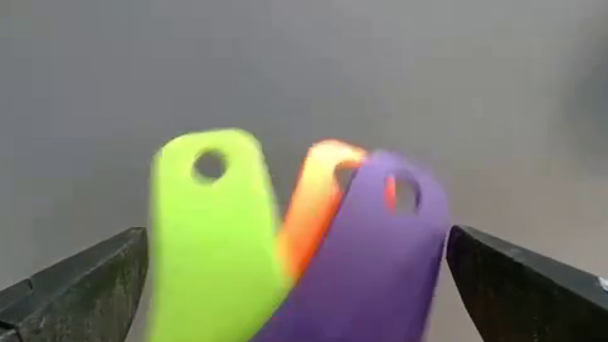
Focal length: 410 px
In the depth comparison of the surface at x=435, y=105 and the surface at x=58, y=257, the closer one is the surface at x=58, y=257.
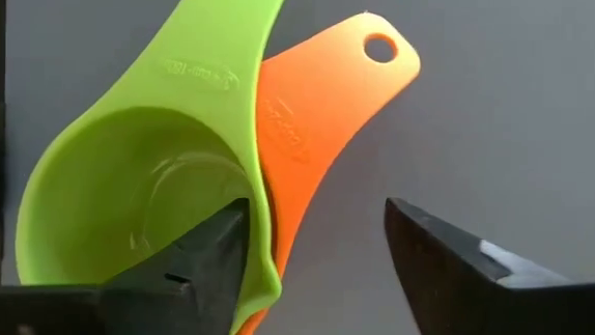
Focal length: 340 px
In the depth comparison of the surface at x=113, y=33 and the surface at x=441, y=96, the closer one is the surface at x=441, y=96.
